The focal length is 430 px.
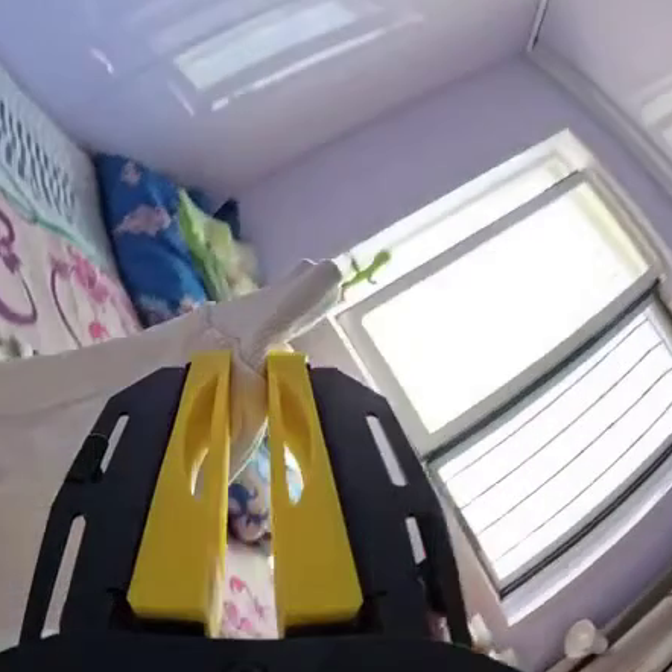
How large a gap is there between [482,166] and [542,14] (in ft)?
3.33

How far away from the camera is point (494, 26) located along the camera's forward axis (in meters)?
1.75

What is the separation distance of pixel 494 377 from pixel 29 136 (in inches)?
68.91

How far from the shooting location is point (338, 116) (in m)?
1.79

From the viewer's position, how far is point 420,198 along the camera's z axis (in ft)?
6.03

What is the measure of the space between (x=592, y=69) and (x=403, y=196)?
131.6cm

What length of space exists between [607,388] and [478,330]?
706 millimetres

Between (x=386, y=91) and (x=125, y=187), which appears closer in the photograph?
(x=125, y=187)

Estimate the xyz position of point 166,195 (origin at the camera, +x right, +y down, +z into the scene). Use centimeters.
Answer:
(-50.3, -43.5, 119.0)

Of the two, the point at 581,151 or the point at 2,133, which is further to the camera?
the point at 581,151

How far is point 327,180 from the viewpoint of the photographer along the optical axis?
6.088 ft

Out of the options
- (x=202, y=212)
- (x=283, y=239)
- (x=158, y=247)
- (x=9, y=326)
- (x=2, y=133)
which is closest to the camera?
(x=9, y=326)

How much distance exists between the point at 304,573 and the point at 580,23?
2.56 m

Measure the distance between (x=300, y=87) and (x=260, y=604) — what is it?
5.549 feet

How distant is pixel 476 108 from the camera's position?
1.98 meters

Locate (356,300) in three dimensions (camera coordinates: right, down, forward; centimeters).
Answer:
(8.8, -14.9, 179.7)

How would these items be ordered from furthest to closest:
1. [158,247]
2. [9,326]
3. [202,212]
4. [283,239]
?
[283,239] → [202,212] → [158,247] → [9,326]

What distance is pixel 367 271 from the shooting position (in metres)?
1.83

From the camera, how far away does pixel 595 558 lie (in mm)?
1379

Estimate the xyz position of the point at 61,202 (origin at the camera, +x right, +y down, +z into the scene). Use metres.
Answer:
(-0.608, -0.311, 0.807)

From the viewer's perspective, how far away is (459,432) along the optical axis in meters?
1.64

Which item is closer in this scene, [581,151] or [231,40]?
[231,40]

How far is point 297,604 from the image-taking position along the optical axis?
61 mm
